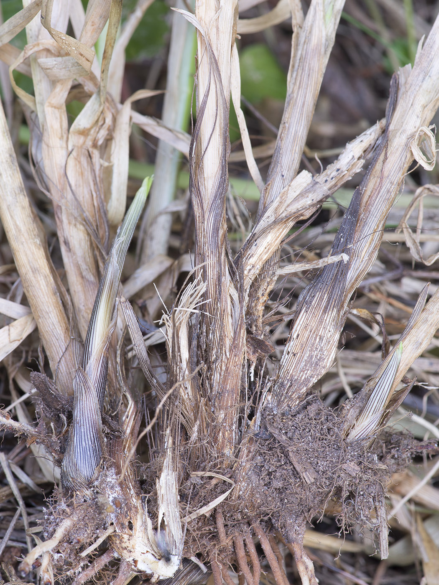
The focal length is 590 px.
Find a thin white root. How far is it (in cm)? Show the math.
Location: (44, 547)
Edge pixels: (19, 571), (72, 519)
Span in pixels = sqrt((72 - 19)^2 + (571 - 519)^2) = 74 px
Real span ≈ 1.9 cm
Distance from the camera = focal length * real span / span in pixels = 590 * 1.9 / 74 = 15.1 cm
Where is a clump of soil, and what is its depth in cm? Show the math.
Location: (320, 469)
Edge pixels: (251, 467), (404, 466)
Span in pixels = sqrt((404 - 251)^2 + (467 - 466)^2) = 153 px
Real span ≈ 4.5 cm
Distance from the camera = focal length * real span / span in pixels = 590 * 4.5 / 153 = 17.4 cm
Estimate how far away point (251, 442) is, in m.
0.171
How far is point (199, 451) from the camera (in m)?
0.171
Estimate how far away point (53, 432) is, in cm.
16.8
